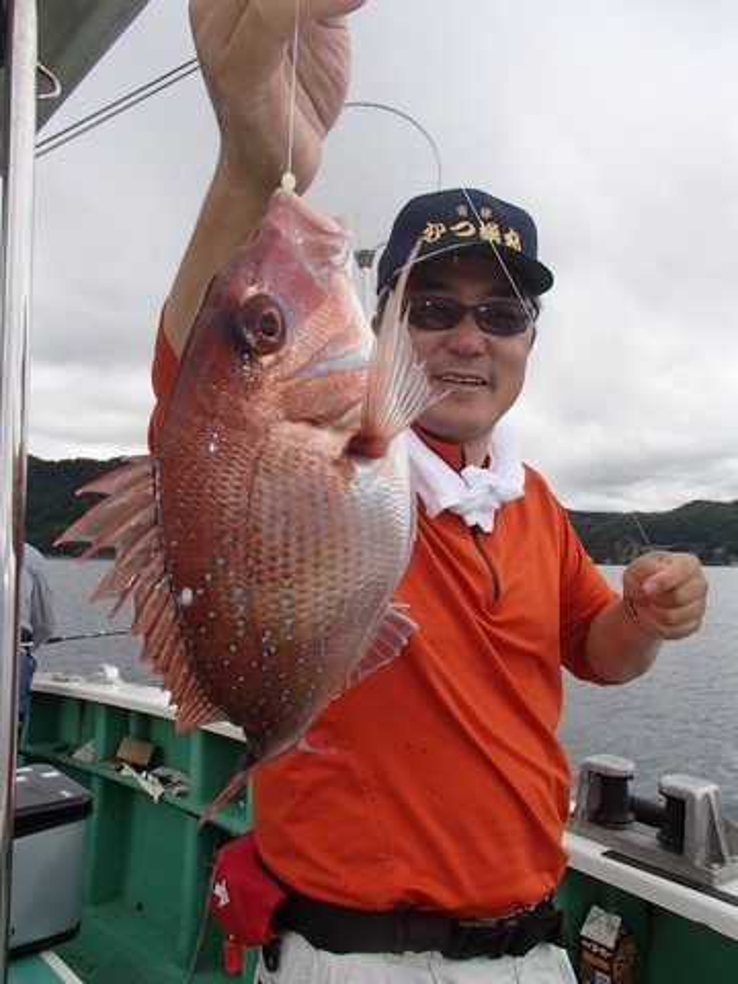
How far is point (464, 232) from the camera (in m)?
0.795
